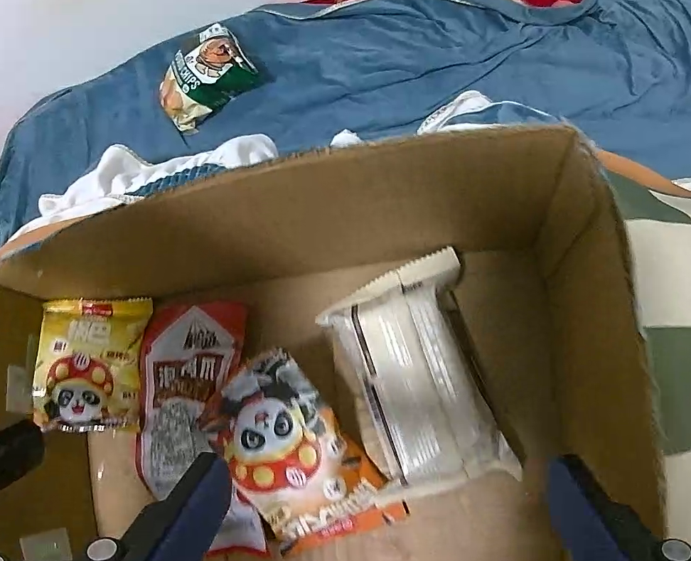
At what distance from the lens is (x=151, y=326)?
0.27 metres

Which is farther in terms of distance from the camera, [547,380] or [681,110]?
[681,110]

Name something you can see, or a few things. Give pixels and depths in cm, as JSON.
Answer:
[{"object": "open cardboard box", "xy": [597, 282], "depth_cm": 13.8}, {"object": "red-and-white pouch", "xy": [185, 385], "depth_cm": 24.5}, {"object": "yellow panda snack bag", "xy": [89, 364], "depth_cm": 24.7}, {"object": "silver pack", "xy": [419, 385], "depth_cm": 19.3}, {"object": "green chips bag", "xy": [206, 72], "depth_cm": 62.2}, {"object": "orange panda bag", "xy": [284, 442], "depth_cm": 20.6}]

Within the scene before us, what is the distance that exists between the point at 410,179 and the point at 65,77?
40.75 inches

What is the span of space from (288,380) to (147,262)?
101 millimetres

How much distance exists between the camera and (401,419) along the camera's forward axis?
192 millimetres

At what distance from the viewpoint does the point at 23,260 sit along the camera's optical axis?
19.8cm

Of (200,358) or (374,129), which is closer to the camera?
(200,358)

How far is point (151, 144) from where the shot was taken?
2.255 ft

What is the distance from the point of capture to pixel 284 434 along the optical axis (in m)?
0.21

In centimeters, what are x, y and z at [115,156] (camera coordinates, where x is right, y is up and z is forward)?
(-29.3, 16.4, 49.0)

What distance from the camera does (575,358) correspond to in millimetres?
172

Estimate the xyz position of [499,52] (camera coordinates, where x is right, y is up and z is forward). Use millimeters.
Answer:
(233, 374, 607)

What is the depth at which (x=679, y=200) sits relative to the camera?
26.7cm

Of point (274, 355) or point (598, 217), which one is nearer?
point (598, 217)

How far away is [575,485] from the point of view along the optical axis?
0.08 meters

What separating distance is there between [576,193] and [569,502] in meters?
0.11

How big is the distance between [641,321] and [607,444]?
56 millimetres
